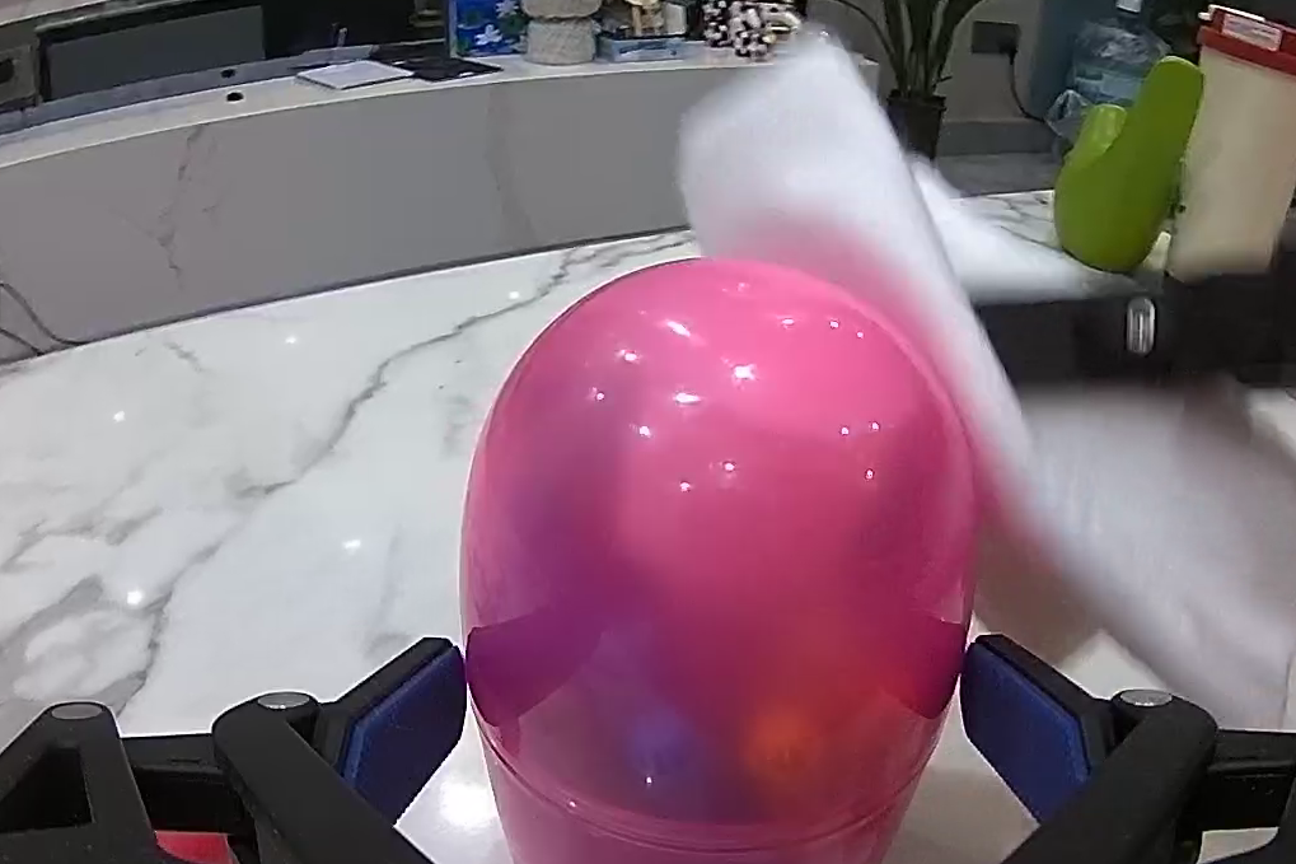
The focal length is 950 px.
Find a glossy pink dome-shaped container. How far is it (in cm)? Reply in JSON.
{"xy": [719, 527], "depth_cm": 10.6}
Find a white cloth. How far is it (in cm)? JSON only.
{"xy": [1158, 521], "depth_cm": 15.8}
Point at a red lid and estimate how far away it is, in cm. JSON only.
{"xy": [1249, 38], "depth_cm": 45.4}
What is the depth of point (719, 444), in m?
0.11
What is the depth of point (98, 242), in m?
1.18
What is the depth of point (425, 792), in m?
0.23
